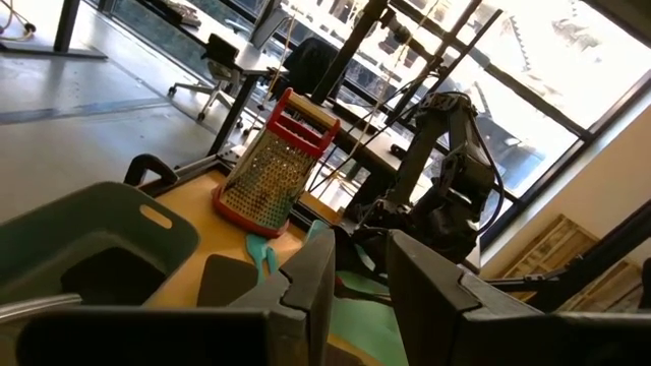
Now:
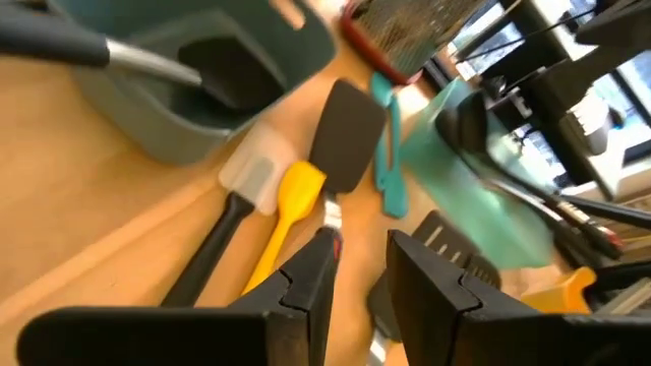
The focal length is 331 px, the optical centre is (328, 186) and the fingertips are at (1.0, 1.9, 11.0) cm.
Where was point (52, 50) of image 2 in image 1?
out of view
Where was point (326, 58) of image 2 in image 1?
[193, 244]
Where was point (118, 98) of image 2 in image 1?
out of view
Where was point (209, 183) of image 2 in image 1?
out of view
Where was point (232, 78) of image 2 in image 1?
[115, 283]
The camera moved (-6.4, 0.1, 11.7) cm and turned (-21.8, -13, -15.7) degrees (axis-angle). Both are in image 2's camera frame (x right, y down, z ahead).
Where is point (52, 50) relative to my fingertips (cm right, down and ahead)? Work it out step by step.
Match in image 1: out of view, so can't triangulate
Estimated depth ≈ 13.1 cm
Right of the camera ≈ -11.1 cm
Down from the camera ≈ -5.5 cm
Offset = (right, down, depth) - fingertips = (-11.1, -5.5, 13.1) - (1.0, 1.9, 11.0) = (-12.1, -7.4, 2.1) cm
Between the fingers? no
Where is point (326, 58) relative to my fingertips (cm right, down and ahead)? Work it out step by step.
Match in image 1: (193, 244)
Lens distortion: small
With the camera's turn undone = (193, 244) rotated by (21.8, 13, 15.7) degrees = (279, 90)
Shift in x = 279 - 326 = -47 px
Pixels from centre = 279 - 328 = -49 px
Depth = (focal length · move right - pixels from centre · move ahead) / shift = (331 · (-6.4) - (-49) · 11.7) / (-47) = (-2118.4 - (-573.3)) / (-47) = -1545.1 / (-47) = 32.9 cm
Right of the camera ≈ -0.3 cm
Down from the camera ≈ -12.9 cm
Offset = (right, down, depth) - fingertips = (-0.3, -12.9, 32.9) - (1.0, 1.9, 11.0) = (-1.3, -14.8, 21.9) cm
Between the fingers? no
